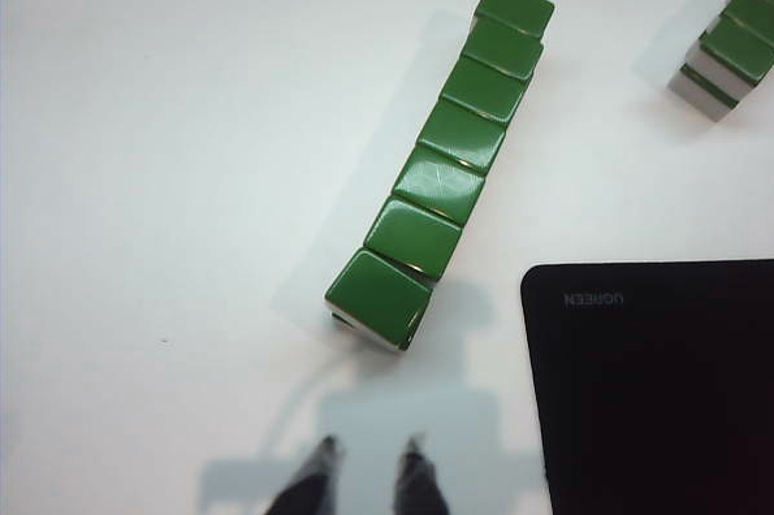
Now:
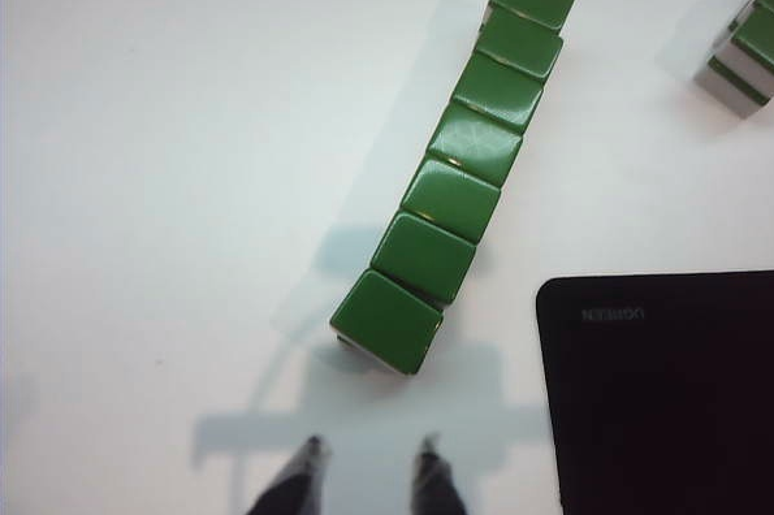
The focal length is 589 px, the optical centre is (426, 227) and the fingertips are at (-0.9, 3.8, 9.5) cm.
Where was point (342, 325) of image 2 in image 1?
[337, 300]
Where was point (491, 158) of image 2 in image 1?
[475, 151]
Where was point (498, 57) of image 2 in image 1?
[483, 61]
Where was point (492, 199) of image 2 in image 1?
[477, 187]
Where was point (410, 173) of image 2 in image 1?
[401, 163]
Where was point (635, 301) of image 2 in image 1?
[615, 287]
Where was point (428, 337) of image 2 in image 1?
[419, 312]
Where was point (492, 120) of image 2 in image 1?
[477, 116]
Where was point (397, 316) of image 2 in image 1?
[389, 291]
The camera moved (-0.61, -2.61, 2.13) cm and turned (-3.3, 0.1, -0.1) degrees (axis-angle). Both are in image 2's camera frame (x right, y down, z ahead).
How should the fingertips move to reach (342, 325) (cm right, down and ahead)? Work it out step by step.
Match in image 1: (337, 300)
Lens distortion: small
With the camera's turn undone = (337, 300) rotated by (3.3, -0.1, 0.1) degrees = (336, 266)
Parallax in y = 266 - 325 = -59 px
Pixels from centre = 266 - 227 = 39 px
Depth = (focal length * move down - pixels from centre * move ahead) / parallax = (589 * (-2.61) - 39 * 2.13) / (-59) = (-1537.29 - 83.07) / (-59) = -1620.36 / (-59) = 27.5 cm
Right of the camera = (x - centre x) * depth / focal length = (342 - 426) * 27.5 / 589 = -3.9 cm
Down from the camera = (y - centre y) * depth / focal length = (325 - 227) * 27.5 / 589 = 4.6 cm
From the fingertips = (right, down, depth) - fingertips = (-3.9, 4.6, 27.5) - (-0.9, 3.8, 9.5) = (-3.0, 0.8, 18.0) cm
Between the fingers? no
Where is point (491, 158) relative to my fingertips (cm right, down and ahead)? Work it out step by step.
Match in image 1: (475, 151)
Lens distortion: small
With the camera's turn undone = (475, 151) rotated by (3.3, -0.1, 0.1) degrees = (475, 116)
Parallax in y = 116 - 158 = -42 px
Pixels from centre = 116 - 227 = -111 px
Depth = (focal length * move down - pixels from centre * move ahead) / parallax = (589 * (-2.61) - (-111) * 2.13) / (-42) = (-1537.29 - (-236.43)) / (-42) = -1300.86 / (-42) = 31.0 cm
Right of the camera = (x - centre x) * depth / focal length = (491 - 426) * 31.0 / 589 = 3.4 cm
Down from the camera = (y - centre y) * depth / focal length = (158 - 227) * 31.0 / 589 = -3.6 cm
From the fingertips = (right, down, depth) - fingertips = (3.4, -3.6, 31.0) - (-0.9, 3.8, 9.5) = (4.3, -7.4, 21.5) cm
Between the fingers? no
